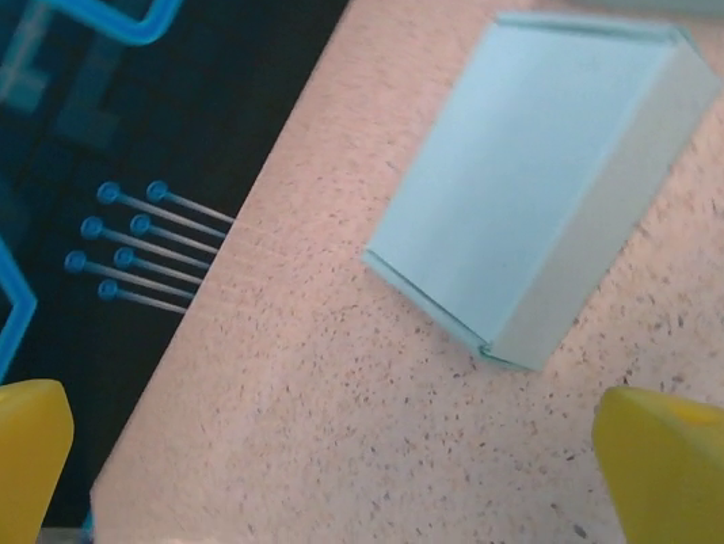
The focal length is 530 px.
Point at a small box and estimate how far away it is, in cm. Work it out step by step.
Pixel: (559, 133)
Edge pixels: (441, 324), (626, 22)
Span in pixels = sqrt((626 - 441)^2 + (324 - 22)^2) = 354 px
Real span ≈ 15.3 cm
Depth = focal length * real span / span in pixels = 530 * 15.3 / 354 = 22.9 cm
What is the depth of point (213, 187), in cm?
52.2
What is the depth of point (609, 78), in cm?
21.8
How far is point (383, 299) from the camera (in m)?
0.34
